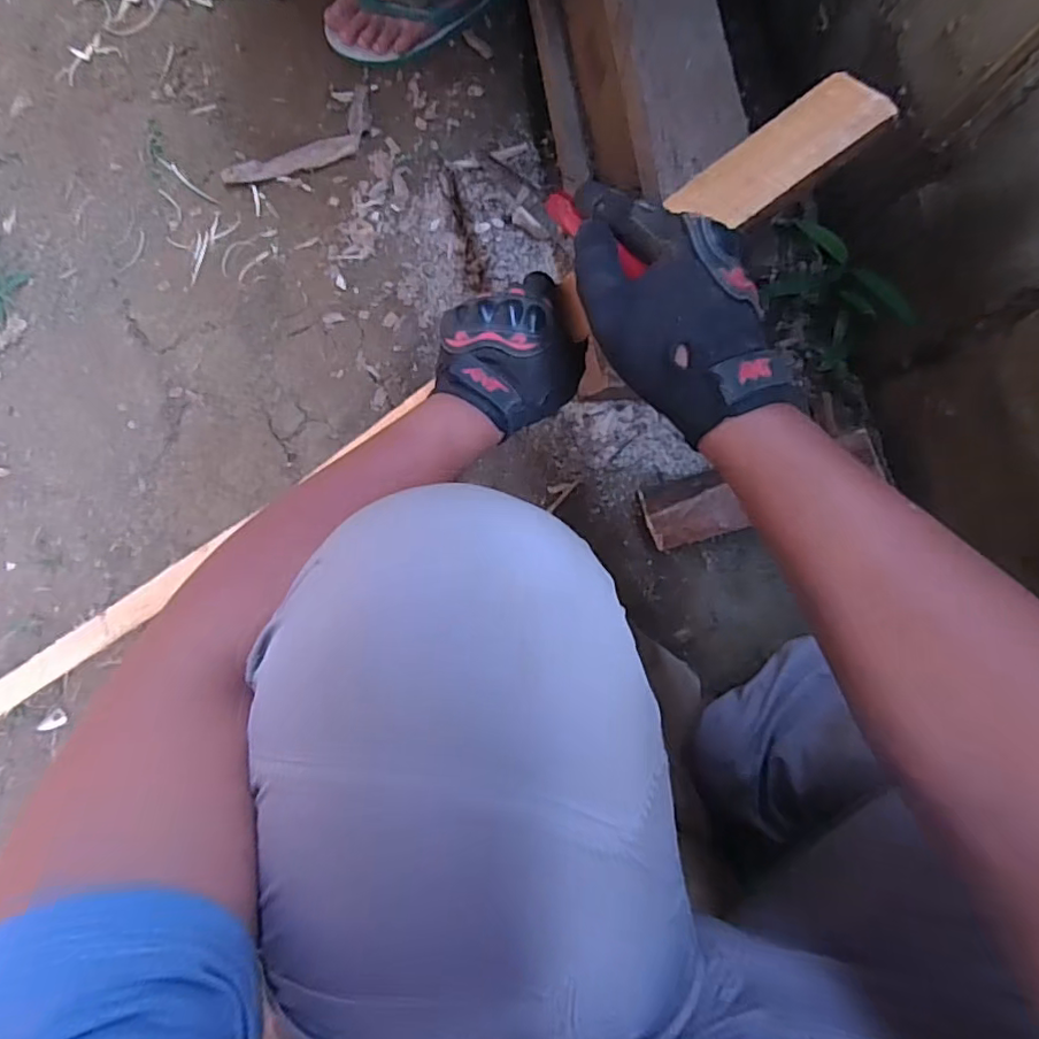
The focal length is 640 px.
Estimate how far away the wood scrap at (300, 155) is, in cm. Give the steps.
Opposite edges: (223, 183), (368, 92)
Actual size ≈ 21.0 cm
Apparent size = √((368 - 223)² + (183 - 92)²) = 171 px
Depth = focal length · actual size / apparent size = 640 · 21.0 / 171 = 78.6 cm
